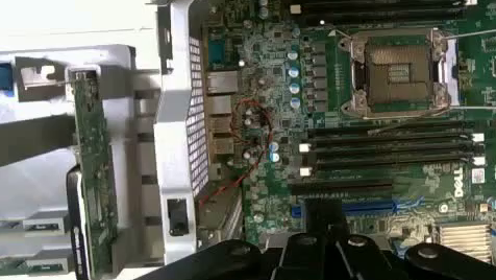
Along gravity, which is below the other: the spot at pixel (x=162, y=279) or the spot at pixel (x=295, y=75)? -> spot at pixel (x=295, y=75)
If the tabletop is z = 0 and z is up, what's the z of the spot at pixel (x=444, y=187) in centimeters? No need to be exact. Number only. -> 0
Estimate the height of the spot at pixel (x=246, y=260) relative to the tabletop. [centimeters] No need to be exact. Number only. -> 27
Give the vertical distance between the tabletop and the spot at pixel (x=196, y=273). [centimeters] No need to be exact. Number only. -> 28
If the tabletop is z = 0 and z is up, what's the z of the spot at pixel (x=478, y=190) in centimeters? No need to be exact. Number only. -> 0
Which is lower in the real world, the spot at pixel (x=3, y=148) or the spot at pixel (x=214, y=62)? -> spot at pixel (x=214, y=62)
